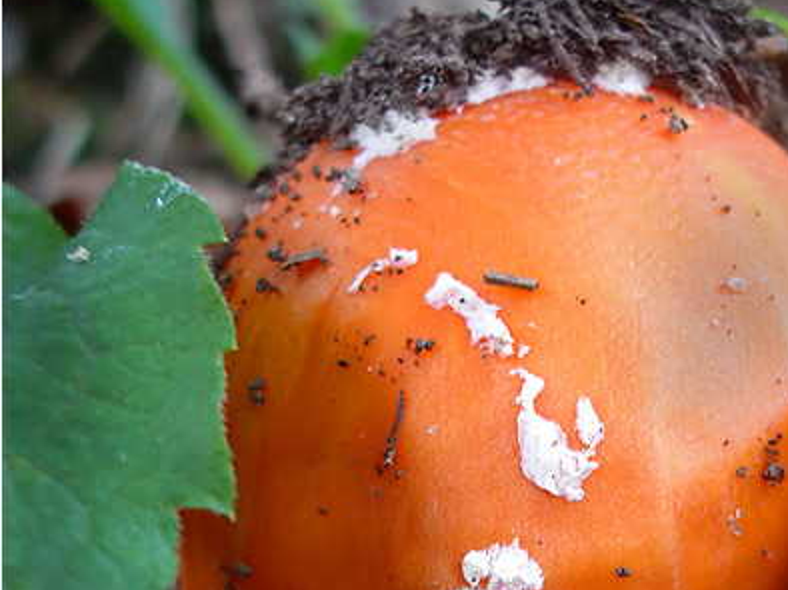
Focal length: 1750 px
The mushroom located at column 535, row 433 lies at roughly 14 centimeters from the camera.
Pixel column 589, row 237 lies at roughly 15 centimeters from the camera.
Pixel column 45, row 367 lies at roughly 14 centimeters from the camera.
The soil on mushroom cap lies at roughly 16 centimeters from the camera.
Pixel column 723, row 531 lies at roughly 15 centimeters from the camera.
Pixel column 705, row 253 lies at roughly 15 centimeters from the camera.
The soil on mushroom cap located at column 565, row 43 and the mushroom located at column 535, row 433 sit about 4 centimeters from each other.
